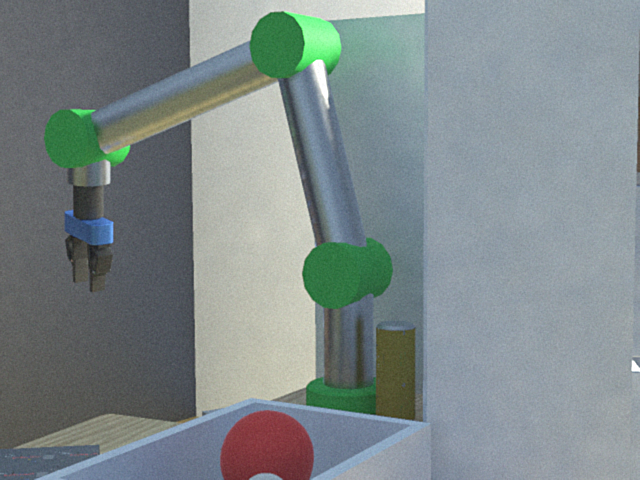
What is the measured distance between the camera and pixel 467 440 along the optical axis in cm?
97.7

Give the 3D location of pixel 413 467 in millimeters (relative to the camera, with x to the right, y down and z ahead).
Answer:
(84, 203, 941)

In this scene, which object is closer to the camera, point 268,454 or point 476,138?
point 268,454

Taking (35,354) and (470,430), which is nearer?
(470,430)

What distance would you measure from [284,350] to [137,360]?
0.65 meters

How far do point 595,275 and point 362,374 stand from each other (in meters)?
0.58

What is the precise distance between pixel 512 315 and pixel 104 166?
0.90 metres

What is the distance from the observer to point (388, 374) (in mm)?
1405

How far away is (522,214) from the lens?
0.95 metres

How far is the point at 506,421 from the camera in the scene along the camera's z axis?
97.0 cm

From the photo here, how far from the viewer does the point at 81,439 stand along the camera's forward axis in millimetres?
1352

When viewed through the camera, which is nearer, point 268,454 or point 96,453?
point 268,454

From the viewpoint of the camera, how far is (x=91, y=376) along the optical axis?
441.6cm

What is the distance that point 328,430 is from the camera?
101.1 centimetres

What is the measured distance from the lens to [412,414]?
1.42 meters

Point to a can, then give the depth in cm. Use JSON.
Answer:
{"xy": [395, 369], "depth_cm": 140.2}

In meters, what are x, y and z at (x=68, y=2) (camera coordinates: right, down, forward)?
(-1.008, -0.952, 4.221)

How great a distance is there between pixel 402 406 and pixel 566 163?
1.838 ft
